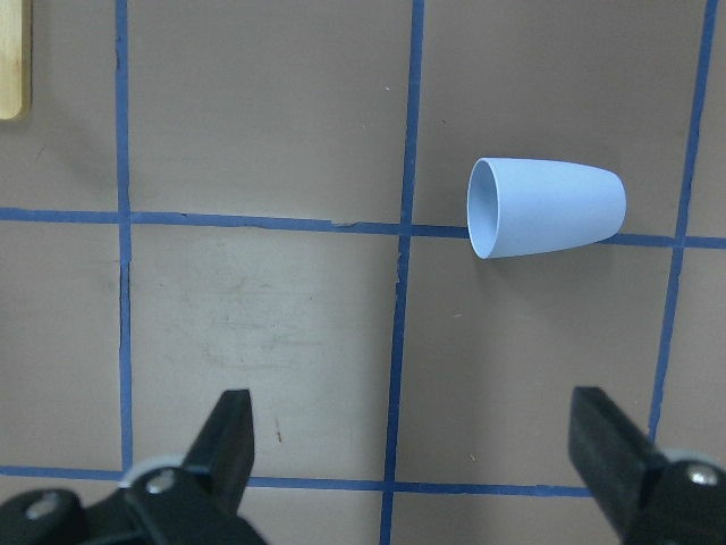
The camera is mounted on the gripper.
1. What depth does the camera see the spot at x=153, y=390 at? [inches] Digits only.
18.7
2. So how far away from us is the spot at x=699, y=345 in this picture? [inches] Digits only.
18.7
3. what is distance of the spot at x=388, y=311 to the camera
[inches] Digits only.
18.4
